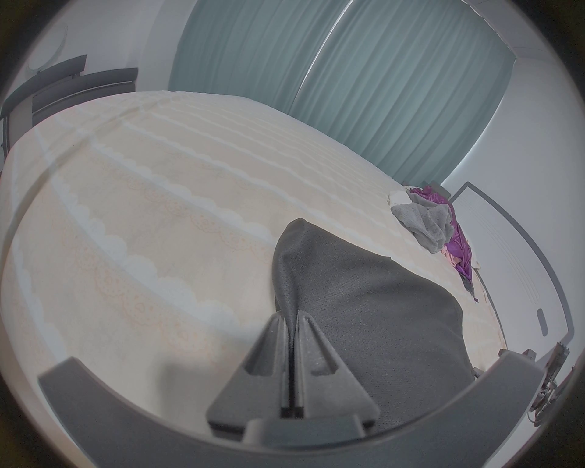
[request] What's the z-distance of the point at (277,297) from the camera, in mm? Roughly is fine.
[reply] 101
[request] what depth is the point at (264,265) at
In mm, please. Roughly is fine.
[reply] 118
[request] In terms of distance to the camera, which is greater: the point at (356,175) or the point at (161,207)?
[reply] point at (356,175)
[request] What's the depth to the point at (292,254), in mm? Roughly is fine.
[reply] 123
